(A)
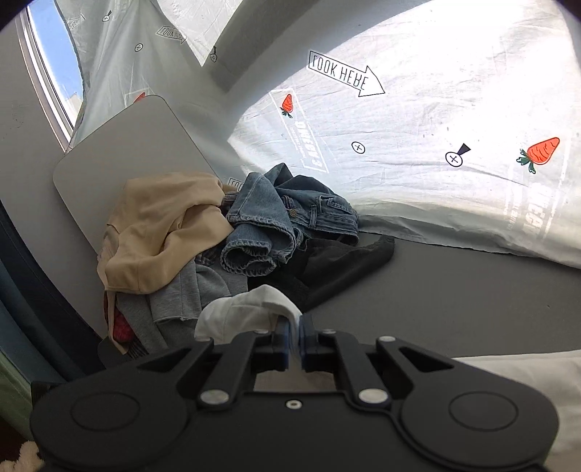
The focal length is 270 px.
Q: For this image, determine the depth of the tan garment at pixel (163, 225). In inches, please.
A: 16.9
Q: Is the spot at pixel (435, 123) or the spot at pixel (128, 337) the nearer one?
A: spot at pixel (435, 123)
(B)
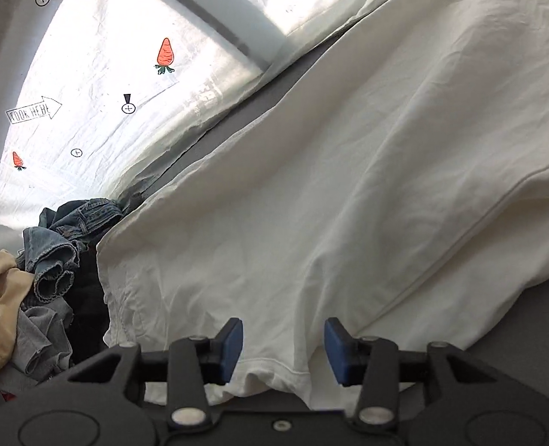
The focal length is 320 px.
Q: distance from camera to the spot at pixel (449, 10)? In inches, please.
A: 10.4
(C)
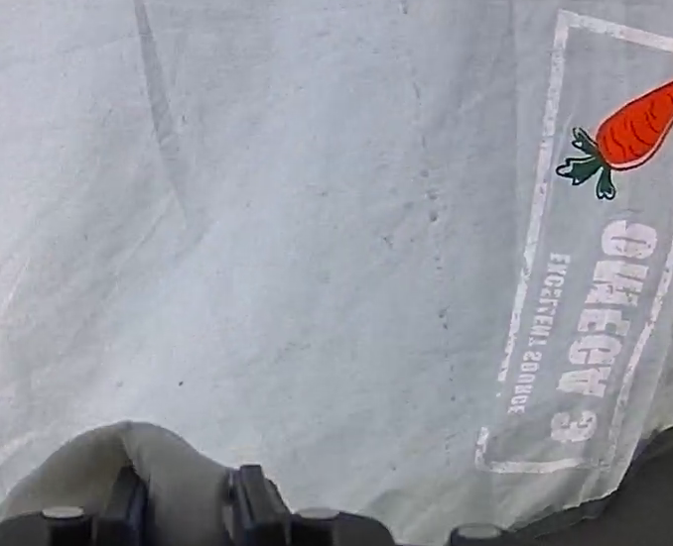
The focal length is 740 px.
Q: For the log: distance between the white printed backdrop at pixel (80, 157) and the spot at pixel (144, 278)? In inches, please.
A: 2.1
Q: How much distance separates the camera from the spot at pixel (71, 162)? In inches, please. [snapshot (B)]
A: 24.7
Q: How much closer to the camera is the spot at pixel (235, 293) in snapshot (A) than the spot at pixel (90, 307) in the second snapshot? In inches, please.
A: 4.1
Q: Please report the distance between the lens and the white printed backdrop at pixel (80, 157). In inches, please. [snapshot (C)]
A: 9.0
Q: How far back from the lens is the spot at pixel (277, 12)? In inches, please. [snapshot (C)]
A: 9.3
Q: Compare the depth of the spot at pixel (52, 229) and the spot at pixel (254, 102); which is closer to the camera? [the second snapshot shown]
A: spot at pixel (254, 102)
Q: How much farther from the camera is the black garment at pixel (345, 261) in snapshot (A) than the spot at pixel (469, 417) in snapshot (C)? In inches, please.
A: 5.9
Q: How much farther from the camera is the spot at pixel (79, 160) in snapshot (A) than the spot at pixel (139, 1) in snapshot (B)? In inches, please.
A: 6.6
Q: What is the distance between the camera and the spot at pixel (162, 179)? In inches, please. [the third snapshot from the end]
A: 20.4
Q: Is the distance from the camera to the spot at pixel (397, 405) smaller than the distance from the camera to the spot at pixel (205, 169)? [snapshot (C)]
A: nope
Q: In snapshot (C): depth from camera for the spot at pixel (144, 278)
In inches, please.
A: 10.2
